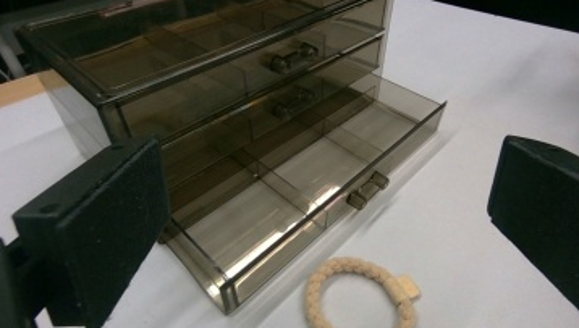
- how far away is the surface at (147, 298) from the camera in this shot
- Around 200 mm.
- I'd like the distance from the camera to the surface at (379, 76).
- Estimated at 317 mm.
- From this vantage point, how far off is the surface at (131, 25)?
- Close to 266 mm.
- What's the as-the-crow-flies distance from the surface at (188, 262) to the surface at (379, 76)?
- Roughly 225 mm in a straight line.
- what is distance of the surface at (180, 142) to the camera
- About 196 mm from the camera.
- What's the length of the vector from the surface at (147, 298) to the surface at (253, 121)?
- Around 121 mm, point to point.
